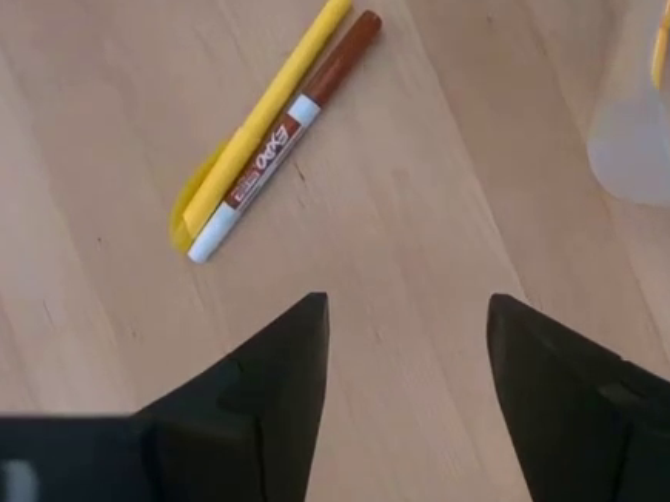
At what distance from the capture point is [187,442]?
41 mm

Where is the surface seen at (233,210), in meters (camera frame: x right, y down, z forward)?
(-0.046, -0.019, 0.228)

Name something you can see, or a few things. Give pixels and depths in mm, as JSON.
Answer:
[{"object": "brown-capped marker", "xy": [282, 133], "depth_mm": 222}]

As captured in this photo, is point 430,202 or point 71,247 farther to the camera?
point 71,247

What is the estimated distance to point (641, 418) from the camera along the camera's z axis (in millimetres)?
57

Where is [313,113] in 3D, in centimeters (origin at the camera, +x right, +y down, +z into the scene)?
(-0.9, -6.2, 22.2)

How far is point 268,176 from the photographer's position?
0.228 metres

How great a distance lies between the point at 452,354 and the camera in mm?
224

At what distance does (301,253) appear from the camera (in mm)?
231

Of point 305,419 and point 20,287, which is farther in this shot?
point 20,287

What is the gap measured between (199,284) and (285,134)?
0.265 ft

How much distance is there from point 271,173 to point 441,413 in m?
0.134

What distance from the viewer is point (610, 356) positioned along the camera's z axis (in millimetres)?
73

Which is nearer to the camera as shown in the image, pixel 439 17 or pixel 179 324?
pixel 439 17

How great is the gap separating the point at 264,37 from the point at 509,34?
111 mm

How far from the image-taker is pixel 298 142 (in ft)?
0.754

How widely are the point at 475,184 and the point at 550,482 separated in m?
0.160

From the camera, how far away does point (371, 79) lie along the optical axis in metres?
0.225
